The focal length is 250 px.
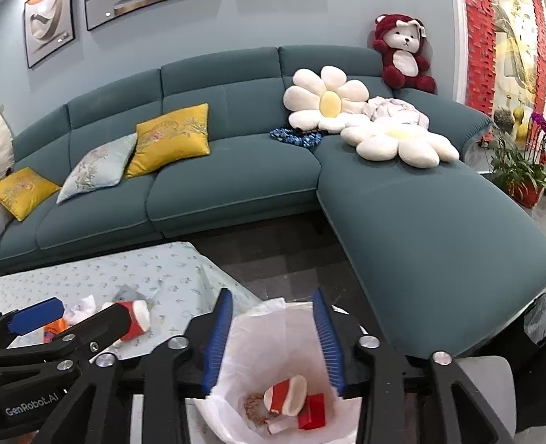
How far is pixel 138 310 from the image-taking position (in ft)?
1.207

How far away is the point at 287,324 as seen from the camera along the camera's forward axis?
397 millimetres

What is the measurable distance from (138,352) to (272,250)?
847 mm

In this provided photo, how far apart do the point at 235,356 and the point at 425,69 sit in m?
1.907

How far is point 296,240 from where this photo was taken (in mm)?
1190

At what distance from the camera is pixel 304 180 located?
94.8cm

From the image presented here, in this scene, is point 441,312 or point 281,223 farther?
point 281,223

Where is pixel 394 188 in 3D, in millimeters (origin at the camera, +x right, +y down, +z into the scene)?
(371, -105, 702)

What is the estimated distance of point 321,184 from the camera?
3.015 ft

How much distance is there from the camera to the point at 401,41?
45.43 inches

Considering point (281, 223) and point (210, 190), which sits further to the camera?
point (281, 223)

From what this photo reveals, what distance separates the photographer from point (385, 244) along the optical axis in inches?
22.20

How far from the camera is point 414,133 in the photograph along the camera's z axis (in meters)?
0.925

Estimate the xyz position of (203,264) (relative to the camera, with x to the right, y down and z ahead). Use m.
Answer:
(-0.152, 0.092, 0.526)

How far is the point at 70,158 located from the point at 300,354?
1714mm

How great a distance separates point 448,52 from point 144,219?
6.312 feet

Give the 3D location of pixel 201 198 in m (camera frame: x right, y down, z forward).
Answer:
(-0.266, -0.088, 0.908)

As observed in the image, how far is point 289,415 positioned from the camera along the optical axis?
15.52 inches

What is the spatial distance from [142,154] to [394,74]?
5.053 ft

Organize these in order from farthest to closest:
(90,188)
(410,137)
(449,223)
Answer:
(90,188) → (410,137) → (449,223)

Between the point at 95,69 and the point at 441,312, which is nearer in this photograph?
the point at 441,312

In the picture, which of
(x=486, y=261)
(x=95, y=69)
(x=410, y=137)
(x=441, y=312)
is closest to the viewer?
(x=441, y=312)

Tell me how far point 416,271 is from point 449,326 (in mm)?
147
